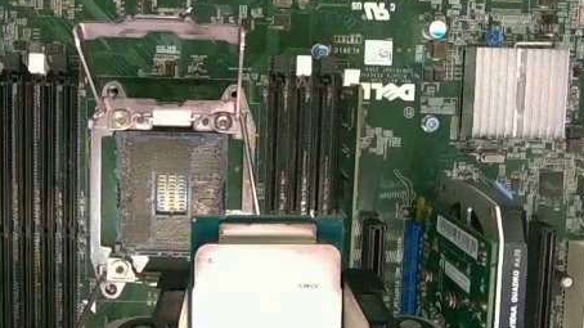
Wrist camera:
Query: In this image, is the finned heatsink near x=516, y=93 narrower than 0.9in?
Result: No.
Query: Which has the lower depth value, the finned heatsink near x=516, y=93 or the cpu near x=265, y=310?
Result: The nearer one is the cpu.
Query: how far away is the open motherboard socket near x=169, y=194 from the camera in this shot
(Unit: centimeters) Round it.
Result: It's 24cm away.
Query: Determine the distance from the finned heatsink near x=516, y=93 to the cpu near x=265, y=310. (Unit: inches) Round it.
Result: 6in
